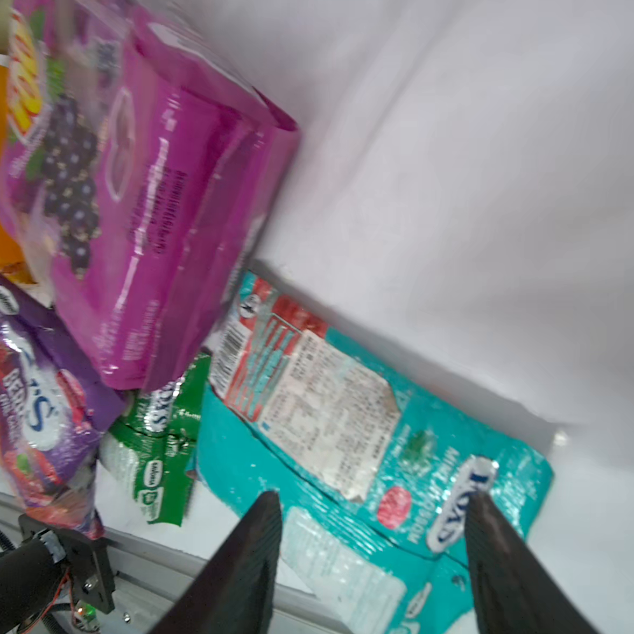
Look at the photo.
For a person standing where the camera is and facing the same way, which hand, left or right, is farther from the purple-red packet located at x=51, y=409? right
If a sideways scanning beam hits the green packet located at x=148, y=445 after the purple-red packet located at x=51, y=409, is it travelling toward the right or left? right
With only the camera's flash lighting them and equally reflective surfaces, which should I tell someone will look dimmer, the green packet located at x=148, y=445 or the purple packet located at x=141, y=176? the green packet
